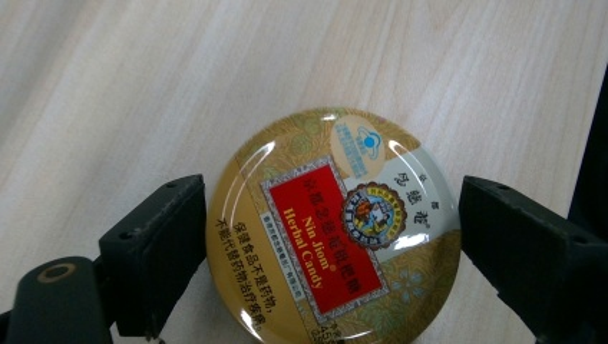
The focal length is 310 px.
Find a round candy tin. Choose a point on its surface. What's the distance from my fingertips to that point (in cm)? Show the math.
Where the fingertips would meet: pixel (330, 192), depth ≈ 11.4 cm
Round candy tin: pixel (334, 232), depth ≈ 8.5 cm
Forward = object depth - fingertip depth = 8.5 - 11.4 = -2.9 cm
Right of the fingertips ≈ -0.1 cm
Down from the fingertips ≈ 0.9 cm
Distance = sqrt(forward^2 + right^2 + down^2) = sqrt((-2.9)^2 + (-0.1)^2 + 0.9^2) = 3.0 cm
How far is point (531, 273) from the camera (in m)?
0.068
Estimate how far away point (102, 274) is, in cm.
6.2
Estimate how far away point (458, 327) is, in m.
0.109
